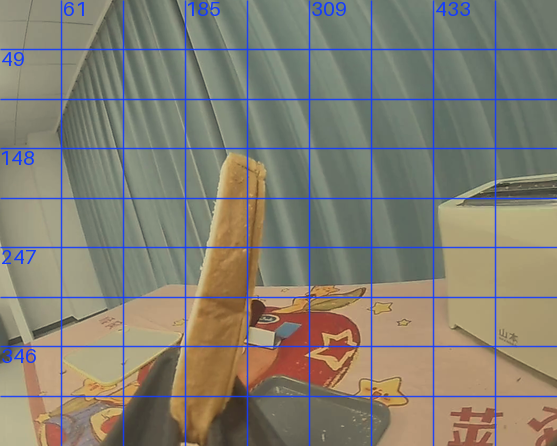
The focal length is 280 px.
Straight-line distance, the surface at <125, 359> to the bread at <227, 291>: 52.7 cm.
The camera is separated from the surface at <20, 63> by 151.2 cm.
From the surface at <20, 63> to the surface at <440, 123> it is 304.4 cm.
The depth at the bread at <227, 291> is 6.7 cm.
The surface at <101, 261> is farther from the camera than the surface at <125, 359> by 239.8 cm.
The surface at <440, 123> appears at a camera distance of 81.4 cm.
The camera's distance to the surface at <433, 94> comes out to 79.6 cm.
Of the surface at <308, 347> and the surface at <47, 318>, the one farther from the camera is the surface at <47, 318>.
